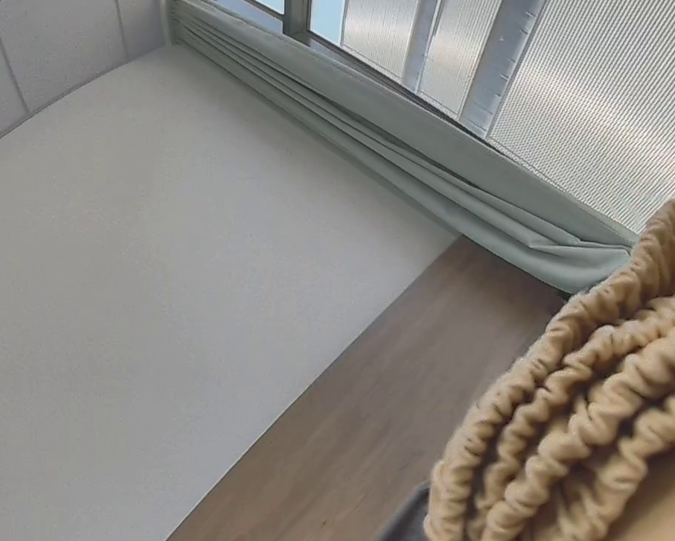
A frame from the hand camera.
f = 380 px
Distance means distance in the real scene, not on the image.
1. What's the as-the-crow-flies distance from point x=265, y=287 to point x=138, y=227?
2 ft
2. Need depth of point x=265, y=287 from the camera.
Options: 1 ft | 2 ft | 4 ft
4 ft
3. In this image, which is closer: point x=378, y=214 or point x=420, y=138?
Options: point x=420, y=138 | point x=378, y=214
point x=420, y=138
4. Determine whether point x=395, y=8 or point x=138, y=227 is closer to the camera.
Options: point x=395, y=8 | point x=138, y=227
point x=395, y=8
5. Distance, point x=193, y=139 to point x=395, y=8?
3 ft
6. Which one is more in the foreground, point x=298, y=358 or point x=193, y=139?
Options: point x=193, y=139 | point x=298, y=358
point x=298, y=358
